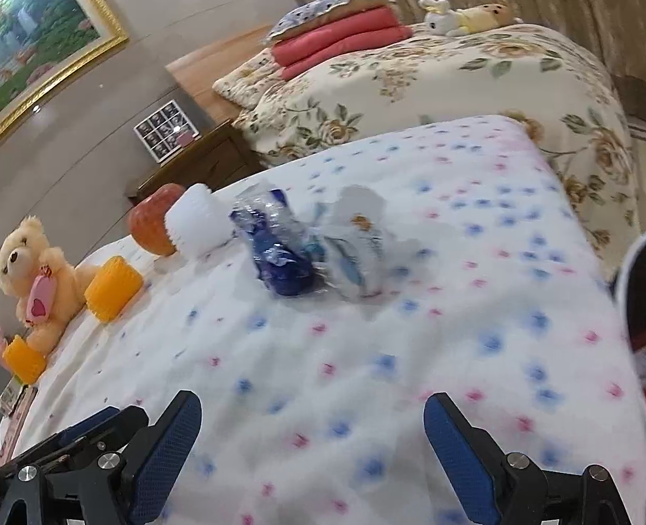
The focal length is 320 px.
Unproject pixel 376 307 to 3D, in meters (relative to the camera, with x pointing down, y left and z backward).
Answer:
(0.024, -0.029, -0.173)

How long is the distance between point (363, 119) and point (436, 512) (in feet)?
3.39

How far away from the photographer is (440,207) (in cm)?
21.4

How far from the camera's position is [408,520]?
8.7 cm

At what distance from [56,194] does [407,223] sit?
1.65 m

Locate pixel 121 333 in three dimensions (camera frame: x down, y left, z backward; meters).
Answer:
(0.070, 0.215, -0.287)

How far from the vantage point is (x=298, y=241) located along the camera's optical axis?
0.21 meters

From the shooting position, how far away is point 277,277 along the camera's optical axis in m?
0.20

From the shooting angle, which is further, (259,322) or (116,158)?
(116,158)

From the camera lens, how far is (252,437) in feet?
0.47

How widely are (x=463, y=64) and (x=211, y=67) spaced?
1308mm

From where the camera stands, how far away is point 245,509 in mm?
112

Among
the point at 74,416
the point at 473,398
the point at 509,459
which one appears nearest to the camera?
the point at 509,459

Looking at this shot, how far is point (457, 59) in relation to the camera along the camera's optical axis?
677 millimetres

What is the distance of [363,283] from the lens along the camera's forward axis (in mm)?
175

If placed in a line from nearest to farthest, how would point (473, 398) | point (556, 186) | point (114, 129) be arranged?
point (473, 398), point (556, 186), point (114, 129)

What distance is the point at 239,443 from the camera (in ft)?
0.47

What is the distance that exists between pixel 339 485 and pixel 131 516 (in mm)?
88

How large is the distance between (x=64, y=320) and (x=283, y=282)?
1.547ft

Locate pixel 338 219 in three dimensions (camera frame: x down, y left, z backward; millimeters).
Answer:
(-22, -8, -163)

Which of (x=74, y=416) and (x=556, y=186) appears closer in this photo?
(x=556, y=186)

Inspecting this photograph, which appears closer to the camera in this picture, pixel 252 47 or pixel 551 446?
pixel 551 446

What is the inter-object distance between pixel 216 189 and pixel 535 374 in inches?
54.97
